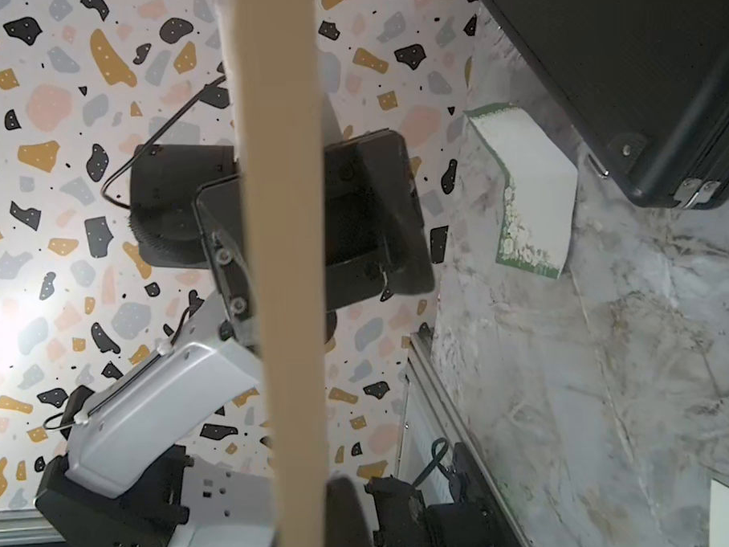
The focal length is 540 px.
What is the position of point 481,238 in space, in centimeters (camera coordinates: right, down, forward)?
(13.5, -4.2, 64.7)

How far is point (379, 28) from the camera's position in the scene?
700 mm

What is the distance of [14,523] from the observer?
876mm

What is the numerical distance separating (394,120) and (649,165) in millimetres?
486

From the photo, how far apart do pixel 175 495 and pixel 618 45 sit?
0.47m

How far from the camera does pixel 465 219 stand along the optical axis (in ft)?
2.26

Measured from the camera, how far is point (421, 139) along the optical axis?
773 millimetres

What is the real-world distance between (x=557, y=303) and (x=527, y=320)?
0.180 ft

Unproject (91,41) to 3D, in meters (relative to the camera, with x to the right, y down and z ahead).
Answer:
(-0.350, -0.277, 0.639)

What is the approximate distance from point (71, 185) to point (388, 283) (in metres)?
0.63

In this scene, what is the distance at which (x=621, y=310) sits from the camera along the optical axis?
1.389 feet

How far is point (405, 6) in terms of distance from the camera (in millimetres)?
695

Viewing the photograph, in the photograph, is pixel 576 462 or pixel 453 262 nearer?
pixel 576 462

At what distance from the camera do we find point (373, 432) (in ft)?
3.18

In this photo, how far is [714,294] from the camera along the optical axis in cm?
34.6

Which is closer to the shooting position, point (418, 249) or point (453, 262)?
point (418, 249)

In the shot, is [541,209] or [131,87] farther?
[131,87]

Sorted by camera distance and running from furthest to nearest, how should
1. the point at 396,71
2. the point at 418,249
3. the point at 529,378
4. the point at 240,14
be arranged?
the point at 396,71 → the point at 529,378 → the point at 418,249 → the point at 240,14

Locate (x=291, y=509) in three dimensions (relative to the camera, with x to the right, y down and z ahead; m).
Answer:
(-0.009, 0.026, 0.069)

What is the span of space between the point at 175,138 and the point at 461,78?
406mm

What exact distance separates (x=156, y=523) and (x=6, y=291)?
475mm

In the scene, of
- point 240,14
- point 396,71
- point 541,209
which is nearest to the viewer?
point 240,14

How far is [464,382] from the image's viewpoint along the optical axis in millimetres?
702
